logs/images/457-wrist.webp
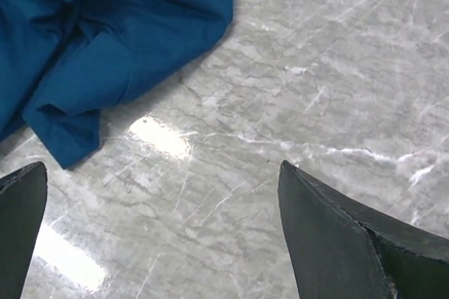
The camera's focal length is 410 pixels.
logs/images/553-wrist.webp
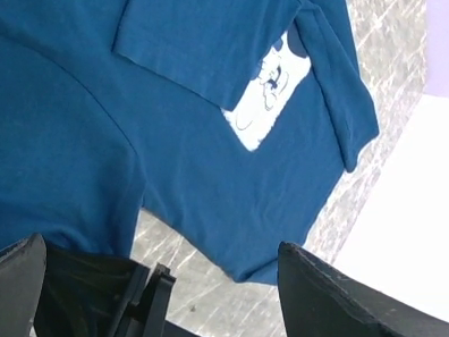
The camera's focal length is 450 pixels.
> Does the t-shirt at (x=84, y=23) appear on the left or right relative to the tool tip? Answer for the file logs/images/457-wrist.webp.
Left
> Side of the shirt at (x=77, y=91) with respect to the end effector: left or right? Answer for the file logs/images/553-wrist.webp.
Left
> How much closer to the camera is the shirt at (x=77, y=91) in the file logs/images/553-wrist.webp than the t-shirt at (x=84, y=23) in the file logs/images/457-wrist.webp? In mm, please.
78 millimeters
